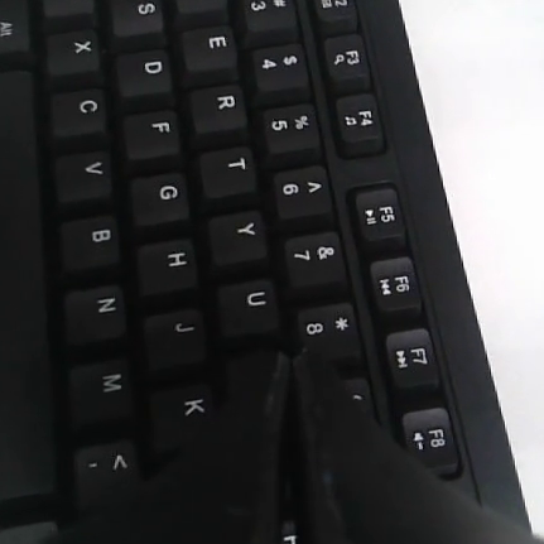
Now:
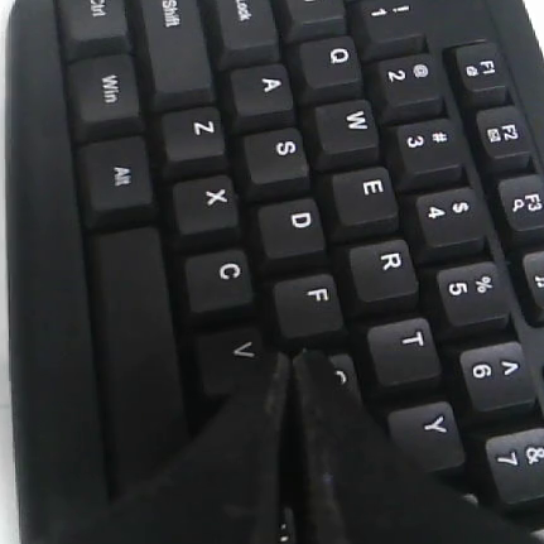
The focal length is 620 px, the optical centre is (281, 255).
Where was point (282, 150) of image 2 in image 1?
[142, 10]
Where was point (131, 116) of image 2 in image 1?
out of view
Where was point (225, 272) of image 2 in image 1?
[84, 106]
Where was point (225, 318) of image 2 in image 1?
[82, 143]
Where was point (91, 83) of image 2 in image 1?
out of view
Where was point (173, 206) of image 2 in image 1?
[46, 53]
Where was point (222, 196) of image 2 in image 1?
[88, 46]
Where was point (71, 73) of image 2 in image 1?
out of view
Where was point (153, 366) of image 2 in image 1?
[19, 178]
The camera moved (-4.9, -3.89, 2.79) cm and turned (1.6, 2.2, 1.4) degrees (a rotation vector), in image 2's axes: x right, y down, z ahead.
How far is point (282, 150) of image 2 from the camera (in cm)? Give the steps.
Same point in image 1: (142, 10)
Lens distortion: small
Without the rotation = (142, 10) rotated by (-1.6, -2.2, -1.4) degrees = (113, 31)
Parallax in x = 113 - 282 = -169 px
Pixels from centre = 113 - 281 = -168 px
Depth = (focal length * move right - pixels from centre * move ahead) / parallax = (620 * (-4.9) - (-168) * 2.79) / (-169) = (-3038 - (-468.72)) / (-169) = -2569.28 / (-169) = 15.2 cm
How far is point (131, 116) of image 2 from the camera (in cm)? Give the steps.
Same point in image 1: out of view, so can't triangulate
Estimated depth ≈ 15.6 cm
